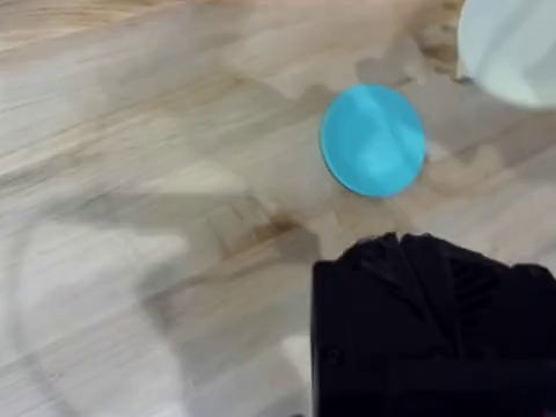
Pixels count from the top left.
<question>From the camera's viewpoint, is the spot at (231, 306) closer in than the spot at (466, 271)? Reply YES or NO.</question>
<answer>NO</answer>
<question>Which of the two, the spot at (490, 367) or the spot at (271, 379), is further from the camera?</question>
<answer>the spot at (271, 379)</answer>
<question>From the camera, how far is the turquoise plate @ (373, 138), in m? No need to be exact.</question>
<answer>0.42 m</answer>
